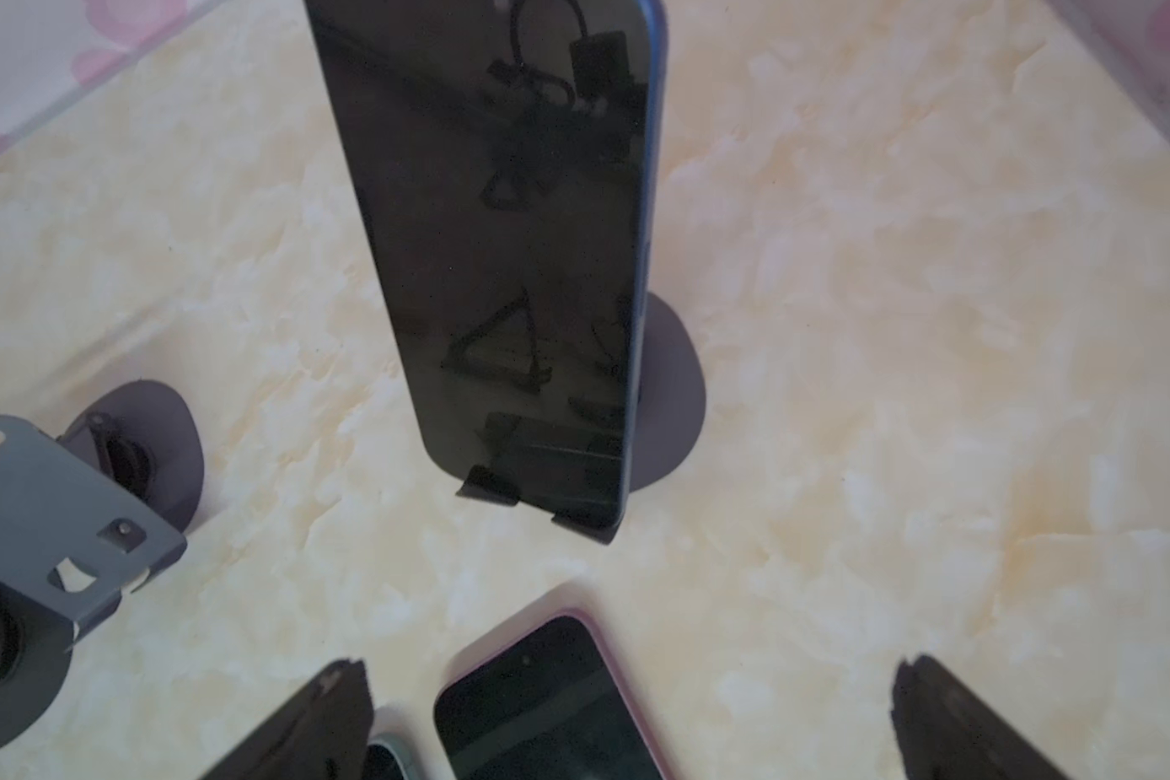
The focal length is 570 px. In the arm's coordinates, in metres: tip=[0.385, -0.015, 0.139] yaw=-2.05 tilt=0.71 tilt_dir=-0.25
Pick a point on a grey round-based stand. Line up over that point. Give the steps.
Grey round-based stand: at (672, 385)
Spot straight below the gripper: (685, 583)
Error right in the image ~ -0.003 m
Error up in the image ~ 0.073 m
Image right, in the arm's axes = (cos(yaw), sin(yaw)) = (cos(-2.05), sin(-2.05)) = (-0.461, -0.887)
Image up, in the arm's axes = (-sin(yaw), cos(yaw)) = (0.887, -0.461)
Move = error right * image right + error up * image up = -0.003 * (-0.461, -0.887) + 0.073 * (0.887, -0.461) = (0.066, -0.031) m
Goal = tip + move = (0.385, -0.015) + (0.066, -0.031) = (0.451, -0.046) m
Length of the move = sqrt(0.066**2 + (-0.031)**2) = 0.073 m
Already lined up (within 0.02 m)? 0.073 >= 0.02, so no
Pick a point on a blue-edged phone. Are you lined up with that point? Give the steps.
Blue-edged phone: at (505, 212)
Spot straight below the gripper: (685, 583)
Error right in the image ~ -0.024 m
Error up in the image ~ 0.085 m
Image right, in the arm's axes = (cos(yaw), sin(yaw)) = (cos(-2.05), sin(-2.05)) = (-0.461, -0.887)
Image up, in the arm's axes = (-sin(yaw), cos(yaw)) = (0.887, -0.461)
Move = error right * image right + error up * image up = -0.024 * (-0.461, -0.887) + 0.085 * (0.887, -0.461) = (0.086, -0.018) m
Goal = tip + move = (0.385, -0.015) + (0.086, -0.018) = (0.471, -0.033) m
Length of the move = sqrt(0.086**2 + (-0.018)**2) = 0.088 m
Lined up (within 0.02 m)? 0.088 >= 0.02, so no
